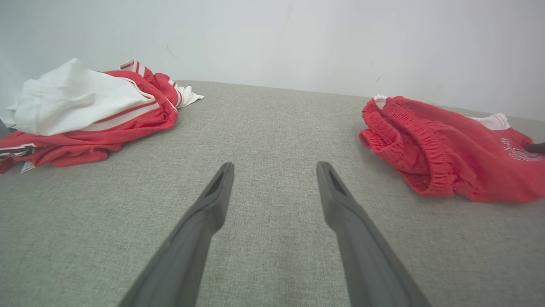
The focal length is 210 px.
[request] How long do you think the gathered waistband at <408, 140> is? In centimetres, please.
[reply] 12.2 cm.
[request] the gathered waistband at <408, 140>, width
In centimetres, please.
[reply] 4.8 cm.
